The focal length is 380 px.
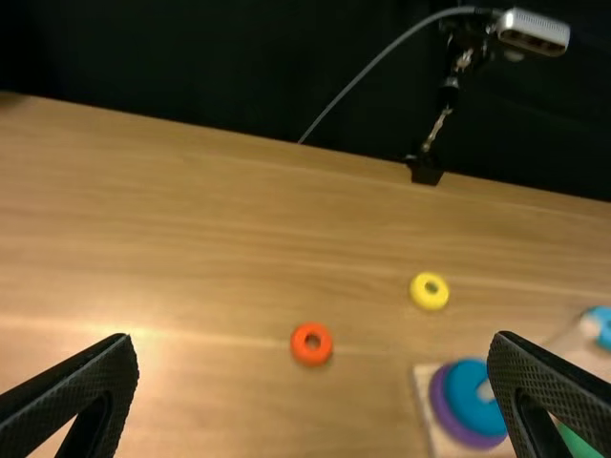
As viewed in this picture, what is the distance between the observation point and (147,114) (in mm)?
610

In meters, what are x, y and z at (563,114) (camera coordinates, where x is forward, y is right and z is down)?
(0.696, 0.480, -0.212)

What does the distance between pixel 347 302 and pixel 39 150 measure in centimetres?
43.9

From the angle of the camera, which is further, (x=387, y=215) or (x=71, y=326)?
(x=387, y=215)

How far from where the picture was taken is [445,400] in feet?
1.095

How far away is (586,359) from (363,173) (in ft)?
1.273

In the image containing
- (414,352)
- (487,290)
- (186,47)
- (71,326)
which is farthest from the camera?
(186,47)

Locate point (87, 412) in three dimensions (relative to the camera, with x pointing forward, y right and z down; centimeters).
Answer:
(6.5, -3.9, 3.3)

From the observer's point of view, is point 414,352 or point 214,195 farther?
point 214,195

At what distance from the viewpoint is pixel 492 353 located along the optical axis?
0.081 metres

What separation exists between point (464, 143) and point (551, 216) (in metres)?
0.208

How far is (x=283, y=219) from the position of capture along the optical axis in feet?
1.631

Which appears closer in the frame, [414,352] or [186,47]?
[414,352]

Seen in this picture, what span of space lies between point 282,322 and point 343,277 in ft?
0.331

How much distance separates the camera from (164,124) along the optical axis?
0.572 m

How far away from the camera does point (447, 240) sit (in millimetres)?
544

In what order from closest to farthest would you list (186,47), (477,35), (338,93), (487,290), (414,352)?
(414,352) < (477,35) < (487,290) < (186,47) < (338,93)

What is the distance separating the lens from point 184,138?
56.1cm

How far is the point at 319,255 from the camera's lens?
1.544 feet

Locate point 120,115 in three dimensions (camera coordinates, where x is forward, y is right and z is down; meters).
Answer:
(0.561, -0.285, -0.169)

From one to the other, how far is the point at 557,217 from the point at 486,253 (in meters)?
0.216

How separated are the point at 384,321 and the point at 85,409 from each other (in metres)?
0.392

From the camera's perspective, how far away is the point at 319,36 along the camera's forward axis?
554 millimetres
